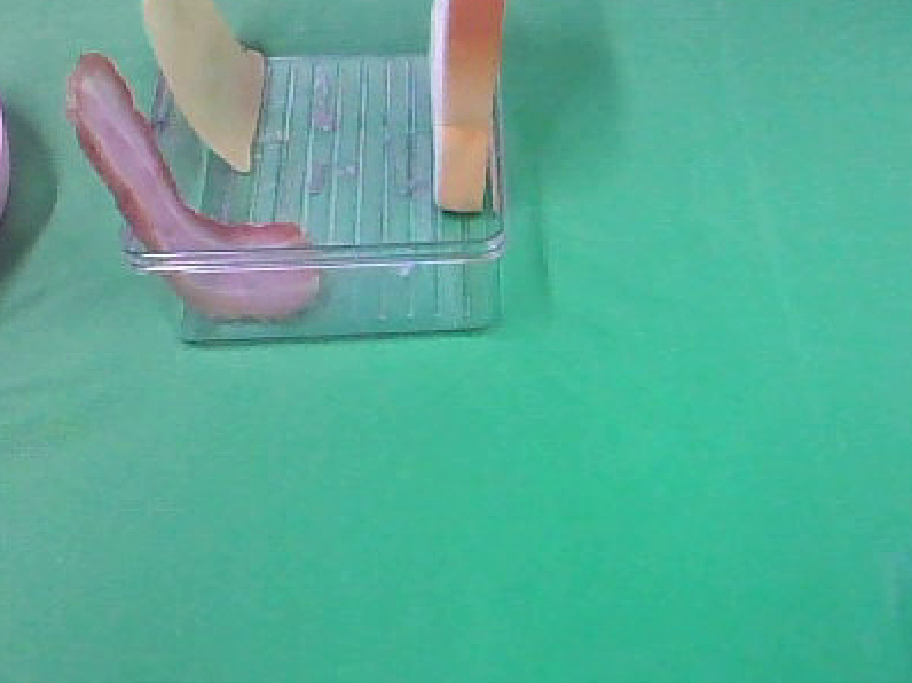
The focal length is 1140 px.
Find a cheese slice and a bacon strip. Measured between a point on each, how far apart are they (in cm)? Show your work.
Cheese slice: at (468, 1), depth ≈ 38.7 cm
Bacon strip: at (118, 138), depth ≈ 39.1 cm
Gap across the image ≈ 12.7 cm
Depth gap = 39.1 - 38.7 = 0.4 cm
Straight-line distance = sqrt(gap across the image^2 + depth gap^2) = sqrt(12.7^2 + 0.4^2) = 12.7 cm
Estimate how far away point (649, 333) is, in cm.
44.1
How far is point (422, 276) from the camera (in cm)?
42.2
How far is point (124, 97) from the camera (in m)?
0.396
